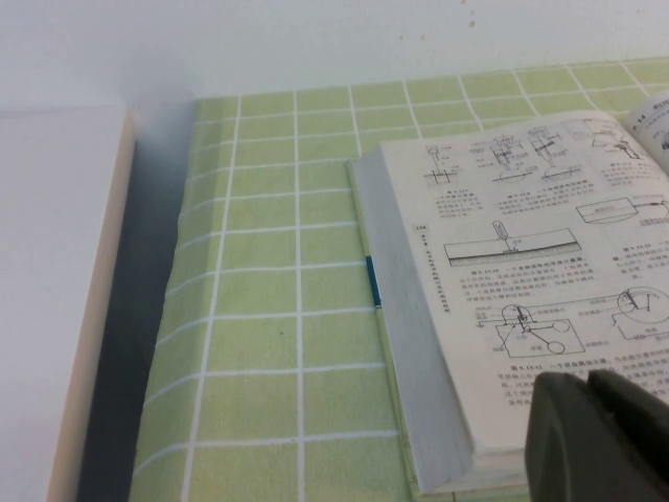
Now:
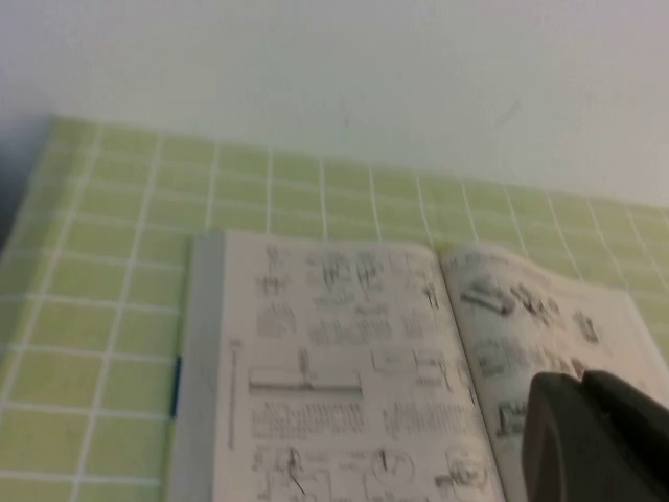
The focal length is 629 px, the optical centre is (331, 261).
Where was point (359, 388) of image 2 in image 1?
[574, 242]
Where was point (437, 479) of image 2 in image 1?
out of view
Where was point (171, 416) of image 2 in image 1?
[376, 305]
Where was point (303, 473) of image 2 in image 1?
[538, 324]
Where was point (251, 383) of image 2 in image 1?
[450, 257]
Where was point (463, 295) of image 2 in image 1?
[664, 144]
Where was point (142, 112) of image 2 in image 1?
[273, 74]
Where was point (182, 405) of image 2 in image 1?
[384, 292]
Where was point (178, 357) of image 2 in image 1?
[366, 257]
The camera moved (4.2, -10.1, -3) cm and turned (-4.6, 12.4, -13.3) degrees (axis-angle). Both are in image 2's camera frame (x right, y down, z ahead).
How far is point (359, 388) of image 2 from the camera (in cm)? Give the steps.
Same point in image 1: (574, 242)
Lens distortion: small
With the camera's turn undone = (574, 242) rotated by (4.6, -12.4, 13.3) degrees = (433, 232)
Parallax in y = 232 − 388 = -156 px
Pixels from centre = 232 − 261 = -29 px
Depth = (focal length × move down − pixels from centre × move ahead) ÷ parallax = (629 × (-10.1) − (-29) × (-3)) ÷ (-156) = (-6352.9 − 87) ÷ (-156) = -6439.9 ÷ (-156) = 41.3 cm
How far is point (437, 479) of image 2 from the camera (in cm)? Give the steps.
Same point in image 1: out of view, so can't triangulate
Depth by eye ≈ 37.4 cm
